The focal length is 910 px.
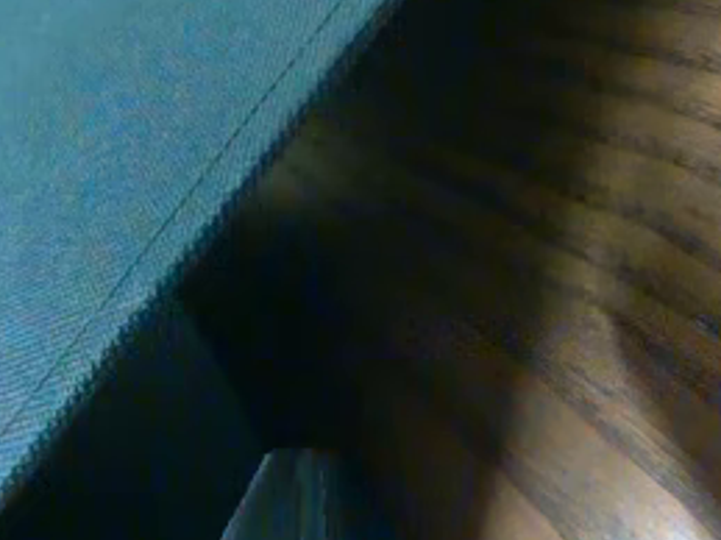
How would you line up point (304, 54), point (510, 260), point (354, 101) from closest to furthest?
point (304, 54), point (510, 260), point (354, 101)

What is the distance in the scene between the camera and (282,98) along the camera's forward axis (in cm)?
9.0

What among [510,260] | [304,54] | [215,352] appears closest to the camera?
[304,54]

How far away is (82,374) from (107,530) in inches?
4.01

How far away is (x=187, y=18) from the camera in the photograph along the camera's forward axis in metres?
0.118

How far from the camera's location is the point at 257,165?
0.290 feet

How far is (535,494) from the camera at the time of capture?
0.394 ft

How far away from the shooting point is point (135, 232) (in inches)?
3.86

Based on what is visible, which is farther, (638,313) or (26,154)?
(26,154)

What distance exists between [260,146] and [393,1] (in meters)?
0.019

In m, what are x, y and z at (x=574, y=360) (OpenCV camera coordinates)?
(0.026, 0.011, 0.115)

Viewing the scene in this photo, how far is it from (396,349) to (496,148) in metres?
0.038

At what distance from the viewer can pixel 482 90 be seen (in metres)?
0.134

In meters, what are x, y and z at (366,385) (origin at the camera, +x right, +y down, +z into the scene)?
(0.001, 0.019, 0.157)

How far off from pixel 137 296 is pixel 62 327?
0.014 m

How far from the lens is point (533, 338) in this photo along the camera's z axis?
122 millimetres

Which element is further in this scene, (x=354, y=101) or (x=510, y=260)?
(x=354, y=101)

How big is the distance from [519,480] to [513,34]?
6.1cm

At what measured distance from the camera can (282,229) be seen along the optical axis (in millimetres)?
188

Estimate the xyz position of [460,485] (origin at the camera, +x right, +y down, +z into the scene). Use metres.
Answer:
(0.014, 0.031, 0.134)

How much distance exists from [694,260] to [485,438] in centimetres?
4.2

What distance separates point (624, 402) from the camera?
10.9 cm
